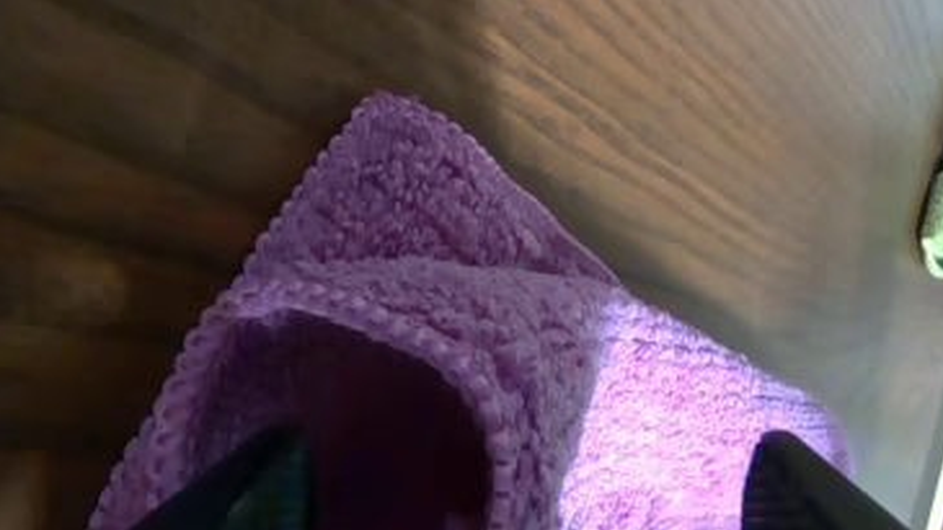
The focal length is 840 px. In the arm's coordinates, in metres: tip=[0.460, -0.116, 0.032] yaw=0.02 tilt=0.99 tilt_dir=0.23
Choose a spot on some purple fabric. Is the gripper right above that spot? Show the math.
Purple fabric: pixel (399, 244)
Where the gripper would land: (329, 388)
Gap right in the image ~ 0.018 m
Gap up in the image ~ 0.014 m
Image right, in the arm's axes = (cos(yaw), sin(yaw)) = (cos(0.02), sin(0.02)) = (1.000, 0.020)
Image up, in the arm's axes = (-sin(yaw), cos(yaw)) = (-0.020, 1.000)
Move = gap right * image right + gap up * image up = 0.018 * (1.000, 0.020) + 0.014 * (-0.020, 1.000) = (0.018, 0.014) m
New position = tip + move = (0.460, -0.116) + (0.018, 0.014) = (0.478, -0.102) m
Length of the move = sqrt(0.018**2 + 0.014**2) = 0.023 m
Lined up (within 0.02 m)? 0.023 >= 0.02, so no
